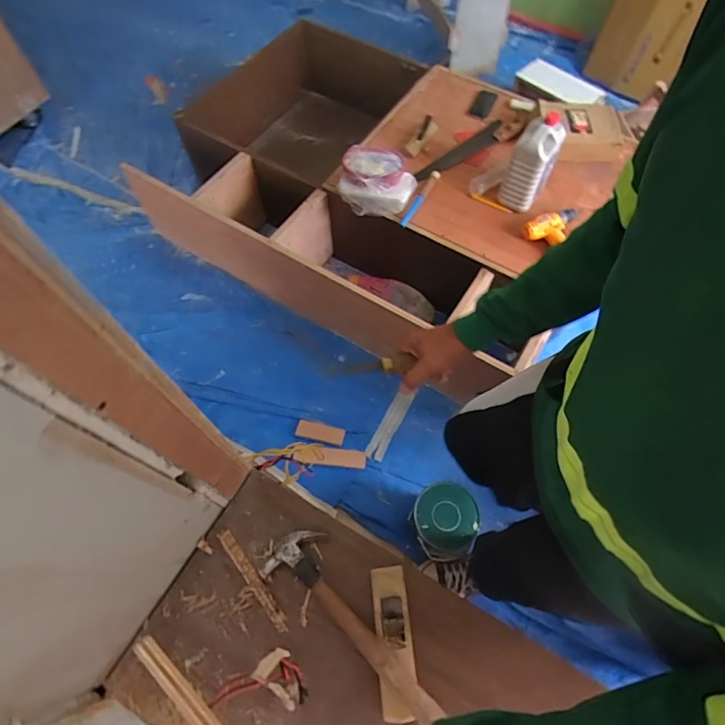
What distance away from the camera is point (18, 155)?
196.1 cm

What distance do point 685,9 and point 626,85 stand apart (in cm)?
30.7

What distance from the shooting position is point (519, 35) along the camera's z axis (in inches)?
85.62

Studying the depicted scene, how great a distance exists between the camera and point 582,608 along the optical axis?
24.61 inches

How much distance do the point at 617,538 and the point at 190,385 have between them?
1.392m

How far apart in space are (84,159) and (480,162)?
1713mm

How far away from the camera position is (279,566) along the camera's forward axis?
685 mm

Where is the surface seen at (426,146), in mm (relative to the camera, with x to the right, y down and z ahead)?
(223, -742, 1558)

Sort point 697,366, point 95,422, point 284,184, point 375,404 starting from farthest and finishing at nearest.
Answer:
point 284,184 → point 375,404 → point 95,422 → point 697,366

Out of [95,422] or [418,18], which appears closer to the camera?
[95,422]

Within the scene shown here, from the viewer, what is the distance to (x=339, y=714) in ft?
1.981

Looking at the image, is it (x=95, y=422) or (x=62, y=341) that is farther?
(x=95, y=422)

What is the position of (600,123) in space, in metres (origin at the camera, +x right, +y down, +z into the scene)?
(0.773, -0.774, 1.447)

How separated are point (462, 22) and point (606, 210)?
1.952m

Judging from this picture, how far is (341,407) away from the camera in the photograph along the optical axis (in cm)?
152.1

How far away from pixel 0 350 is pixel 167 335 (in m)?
1.378

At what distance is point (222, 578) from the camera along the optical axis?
0.679 metres

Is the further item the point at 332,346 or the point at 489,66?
the point at 489,66

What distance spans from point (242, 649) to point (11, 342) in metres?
0.544

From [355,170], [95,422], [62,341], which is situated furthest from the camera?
[355,170]

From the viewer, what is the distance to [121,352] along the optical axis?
36.9 cm

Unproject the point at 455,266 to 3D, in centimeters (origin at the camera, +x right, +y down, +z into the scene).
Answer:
(29.6, -30.3, 141.9)

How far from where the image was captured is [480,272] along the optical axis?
1357 mm
